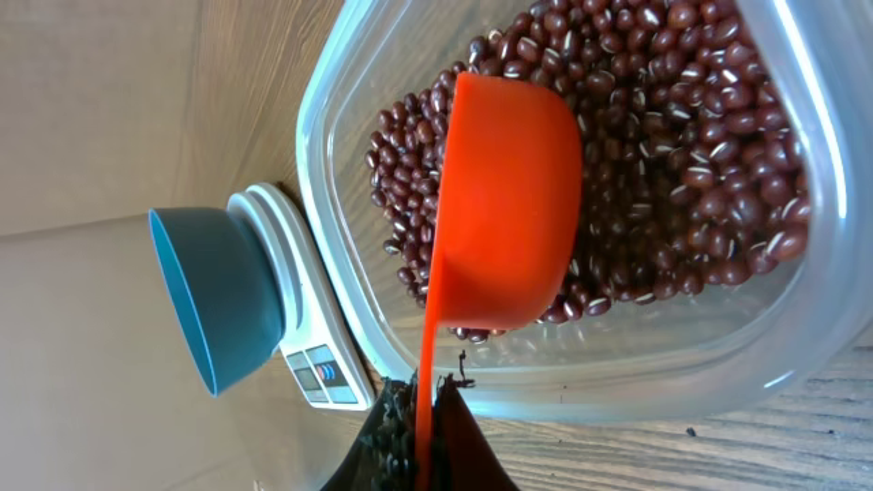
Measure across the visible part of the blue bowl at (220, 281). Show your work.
Physical size ≈ 13.9 cm
Edges: (194, 208), (252, 371)
Size in pixels = √((252 − 194)² + (371 − 208)²) = 173 px
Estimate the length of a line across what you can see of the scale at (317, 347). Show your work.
Physical size ≈ 21.0 cm
Edges: (253, 186), (341, 408)
Size in pixels = √((341 − 253)² + (408 − 186)²) = 239 px
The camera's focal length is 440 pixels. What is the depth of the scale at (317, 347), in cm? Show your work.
Distance = focal length × physical size ÷ size in pixels = 440 × 21.0 ÷ 239 = 38.7 cm
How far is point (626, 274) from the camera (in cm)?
12.0
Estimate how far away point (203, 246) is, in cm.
32.5
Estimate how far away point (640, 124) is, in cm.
11.6
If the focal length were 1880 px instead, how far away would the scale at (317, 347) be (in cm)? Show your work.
Distance = focal length × physical size ÷ size in pixels = 1880 × 21.0 ÷ 239 = 165.2 cm
